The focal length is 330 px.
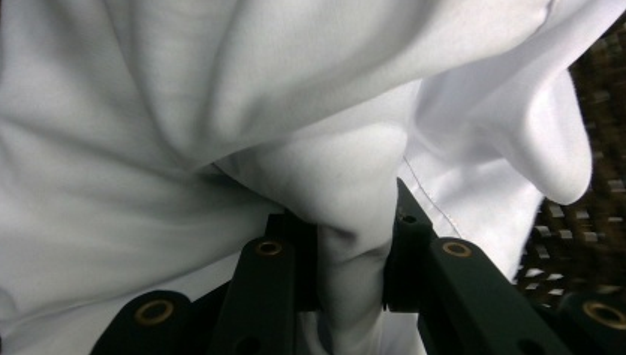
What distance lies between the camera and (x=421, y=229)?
7.6 cm

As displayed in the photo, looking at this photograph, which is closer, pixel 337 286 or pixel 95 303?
pixel 337 286

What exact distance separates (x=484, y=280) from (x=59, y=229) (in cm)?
11.9

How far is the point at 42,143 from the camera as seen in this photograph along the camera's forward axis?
96 millimetres

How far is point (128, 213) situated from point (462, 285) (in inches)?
4.10

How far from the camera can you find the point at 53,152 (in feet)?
0.319

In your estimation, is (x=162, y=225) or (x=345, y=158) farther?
(x=162, y=225)

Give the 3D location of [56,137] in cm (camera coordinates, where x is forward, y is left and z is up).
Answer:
(9.6, 7.7, 1.2)

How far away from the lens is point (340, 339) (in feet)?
0.272

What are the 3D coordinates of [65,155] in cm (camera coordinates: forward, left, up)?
(9.8, 7.6, 0.7)

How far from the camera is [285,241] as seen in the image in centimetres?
7.3

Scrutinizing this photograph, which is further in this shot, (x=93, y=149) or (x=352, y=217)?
(x=93, y=149)

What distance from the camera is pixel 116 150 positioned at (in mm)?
100

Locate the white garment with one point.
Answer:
[220, 110]

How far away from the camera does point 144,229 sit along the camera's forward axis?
0.373 ft

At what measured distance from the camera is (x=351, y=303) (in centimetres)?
8.0

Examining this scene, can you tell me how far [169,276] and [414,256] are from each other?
3.42 inches

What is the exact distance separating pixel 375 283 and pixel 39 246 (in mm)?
101
